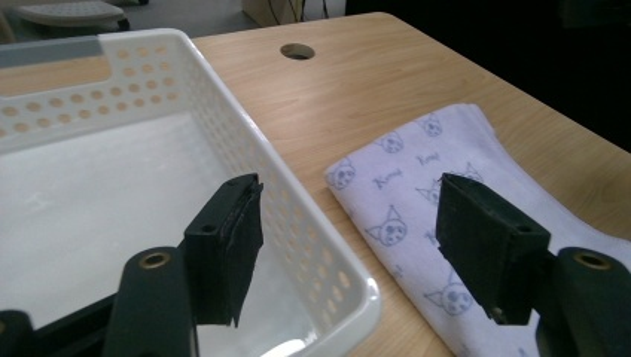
**how much further is the cloth at (415, 201) than the spot at (213, 302) from the cam**
It's 17.1 centimeters farther away.

**how much further is the spot at (494, 115) than the basket wall at (298, 216) from the cam**
It's 22.5 centimeters farther away.

**how much further is the spot at (98, 122) than the spot at (183, 214) from the cam**
It's 4.4 centimeters farther away.

**how much further is the spot at (88, 23) than the spot at (393, 316) from the cam**
It's 122.9 centimeters farther away.

**Quick check: how far is the cloth at (415, 201) from the basket wall at (298, 216)?**
It's about 10.6 centimeters.

